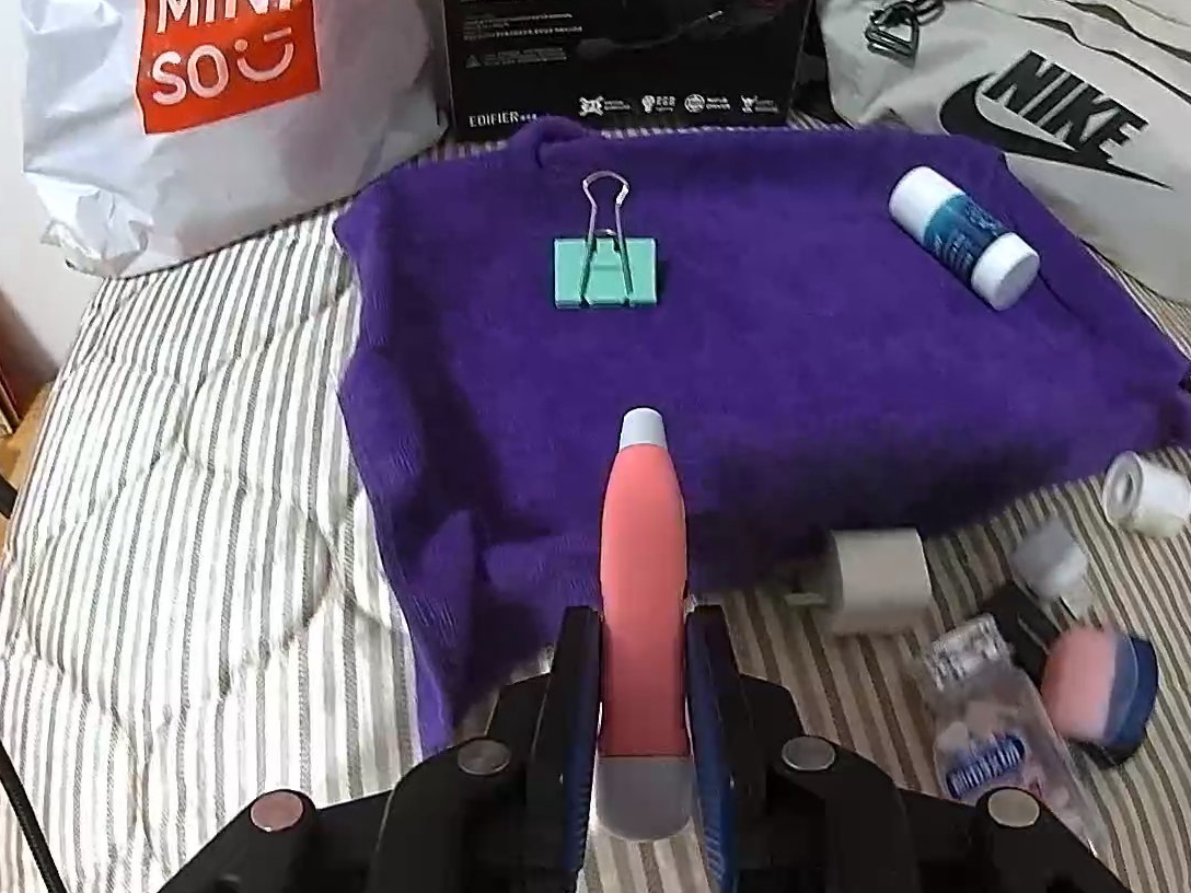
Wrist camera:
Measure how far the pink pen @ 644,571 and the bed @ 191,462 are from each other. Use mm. About 212 millimetres apart.
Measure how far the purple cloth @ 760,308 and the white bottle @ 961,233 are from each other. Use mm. About 110 millimetres apart.
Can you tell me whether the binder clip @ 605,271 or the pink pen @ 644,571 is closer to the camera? I'd say the pink pen.
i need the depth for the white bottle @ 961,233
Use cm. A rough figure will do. Looks like 28 centimetres.
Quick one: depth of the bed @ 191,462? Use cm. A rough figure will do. It's 23 centimetres away.
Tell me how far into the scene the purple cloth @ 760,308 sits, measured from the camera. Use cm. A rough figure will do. Roughly 28 centimetres.
